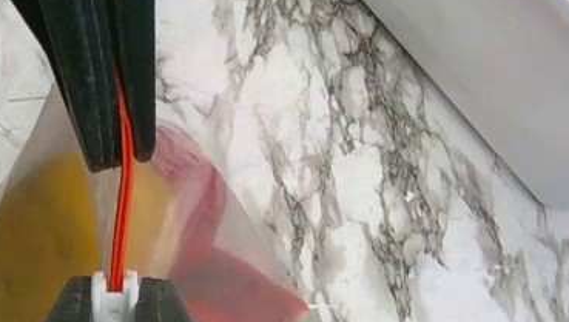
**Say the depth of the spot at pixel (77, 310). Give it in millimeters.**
111 mm

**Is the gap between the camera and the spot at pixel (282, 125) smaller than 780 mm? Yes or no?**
yes

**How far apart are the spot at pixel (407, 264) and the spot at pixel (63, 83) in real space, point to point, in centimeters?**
39.1 cm

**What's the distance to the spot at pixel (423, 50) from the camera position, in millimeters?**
504 mm

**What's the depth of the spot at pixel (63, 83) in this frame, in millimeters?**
122 mm

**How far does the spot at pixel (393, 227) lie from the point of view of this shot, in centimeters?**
48.4 cm

